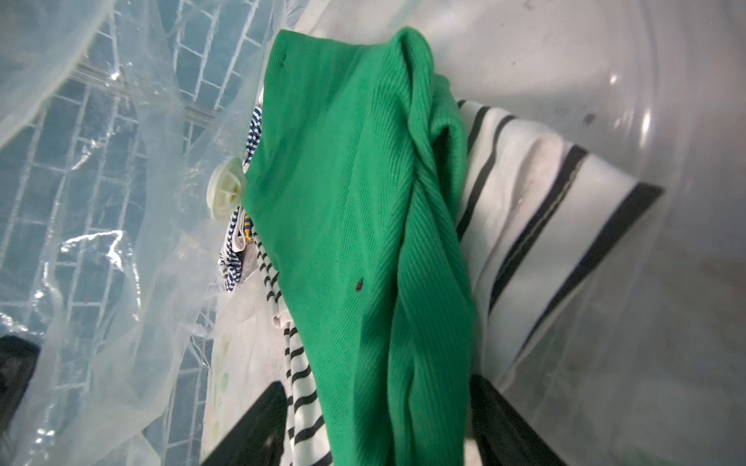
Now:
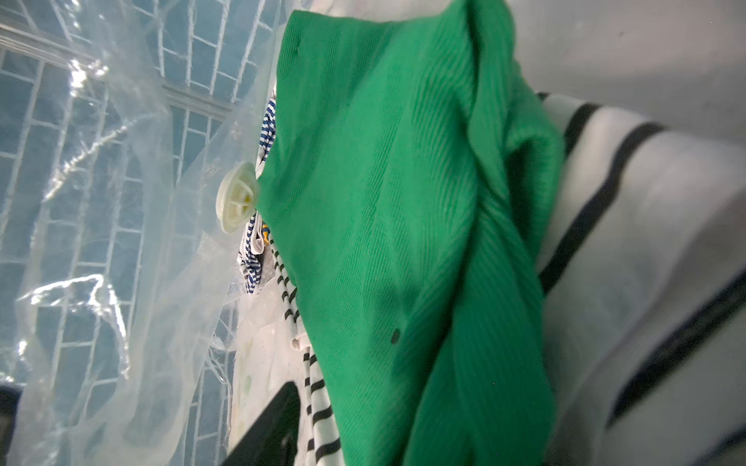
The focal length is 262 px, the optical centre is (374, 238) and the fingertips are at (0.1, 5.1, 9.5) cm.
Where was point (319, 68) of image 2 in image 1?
[302, 79]
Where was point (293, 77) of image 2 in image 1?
[279, 86]
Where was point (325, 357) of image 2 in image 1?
[304, 323]
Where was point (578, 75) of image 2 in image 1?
[490, 92]
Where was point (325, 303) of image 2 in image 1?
[305, 278]
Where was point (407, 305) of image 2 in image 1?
[370, 258]
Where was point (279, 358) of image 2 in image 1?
[259, 347]
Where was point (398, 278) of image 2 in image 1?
[364, 240]
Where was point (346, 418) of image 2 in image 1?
[321, 364]
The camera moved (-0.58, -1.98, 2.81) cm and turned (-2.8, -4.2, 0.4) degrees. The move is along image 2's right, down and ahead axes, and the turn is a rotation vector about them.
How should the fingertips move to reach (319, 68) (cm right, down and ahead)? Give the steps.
Same point in image 1: (302, 79)
Lens distortion: small
With the camera's turn undone = (302, 79) rotated by (2.8, 4.2, -0.4) degrees = (319, 64)
Disparity in y = 64 − 68 = -4 px, too small to triangulate
Estimated depth ≈ 18.5 cm
Right of the camera ≈ -3.9 cm
Down from the camera ≈ -11.3 cm
From the fingertips = (right, down, depth) − fingertips = (-3.9, -11.3, 18.5) − (0.1, 5.1, 9.5) = (-4.0, -16.4, 9.0) cm
Between the fingers? no
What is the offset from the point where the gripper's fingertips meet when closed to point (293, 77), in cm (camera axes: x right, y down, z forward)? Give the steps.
Same point in image 1: (279, 86)
Lens distortion: small
With the camera's turn undone = (279, 86) rotated by (2.8, 4.2, -0.4) degrees = (297, 73)
Disparity in x = 297 − 293 = 4 px, too small to triangulate
Estimated depth ≈ 20.7 cm
Right of the camera ≈ -6.4 cm
Down from the camera ≈ -11.9 cm
From the fingertips = (right, down, depth) − fingertips = (-6.4, -11.9, 20.7) − (0.1, 5.1, 9.5) = (-6.5, -17.0, 11.2) cm
Between the fingers? no
